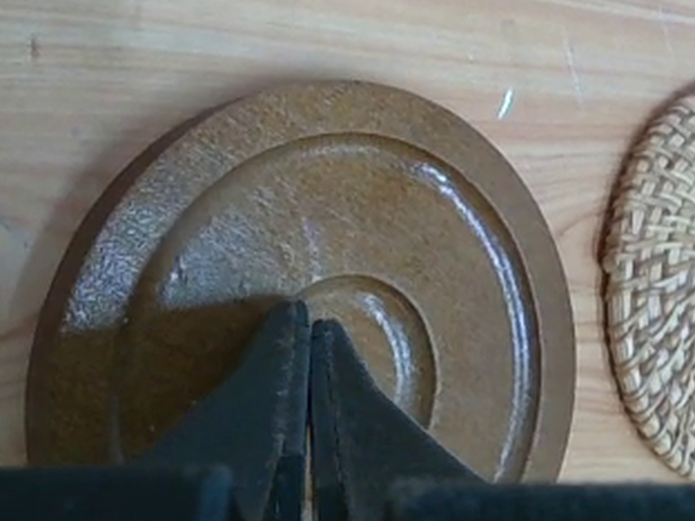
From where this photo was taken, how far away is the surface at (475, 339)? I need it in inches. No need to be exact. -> 7 in
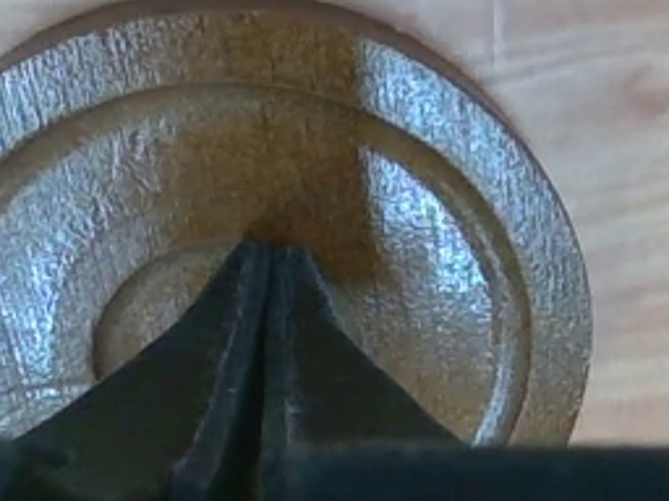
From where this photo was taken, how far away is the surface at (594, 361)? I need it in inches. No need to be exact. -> 7 in
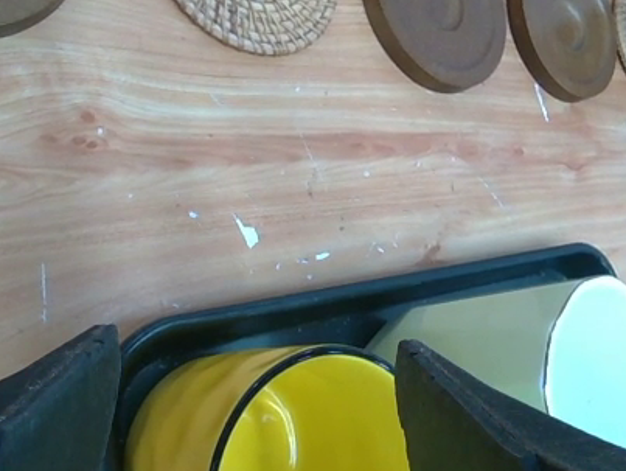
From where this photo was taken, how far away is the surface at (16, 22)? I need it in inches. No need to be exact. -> 9 in
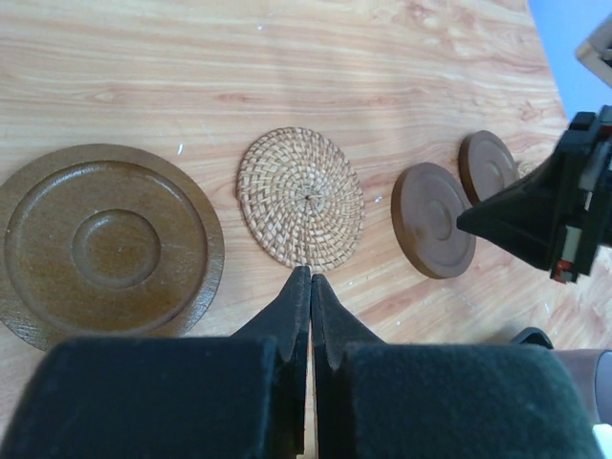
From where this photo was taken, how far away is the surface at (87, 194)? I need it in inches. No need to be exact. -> 7 in
